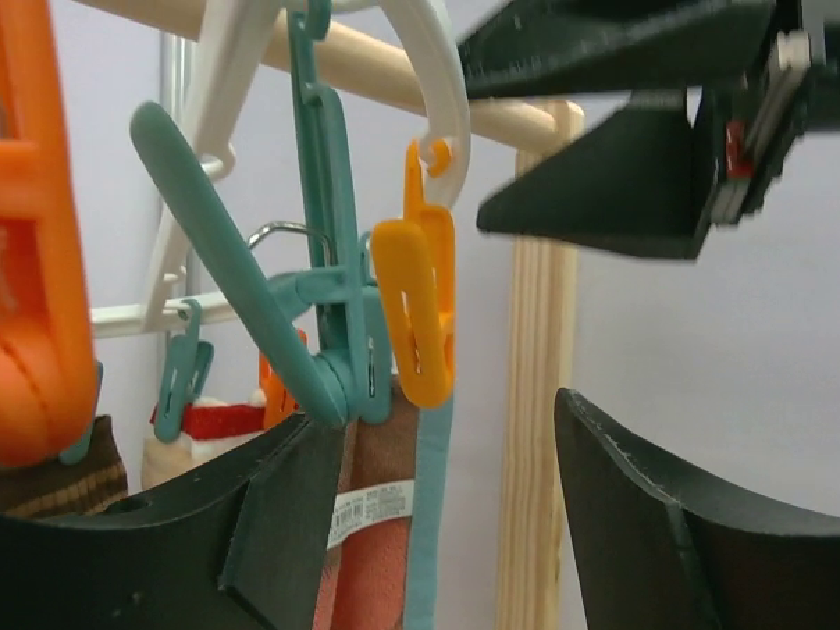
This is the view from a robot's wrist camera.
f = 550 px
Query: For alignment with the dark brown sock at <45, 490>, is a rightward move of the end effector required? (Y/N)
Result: N
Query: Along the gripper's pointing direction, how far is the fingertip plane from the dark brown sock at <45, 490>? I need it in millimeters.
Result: approximately 33 millimeters
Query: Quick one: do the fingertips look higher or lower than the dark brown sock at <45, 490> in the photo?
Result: higher
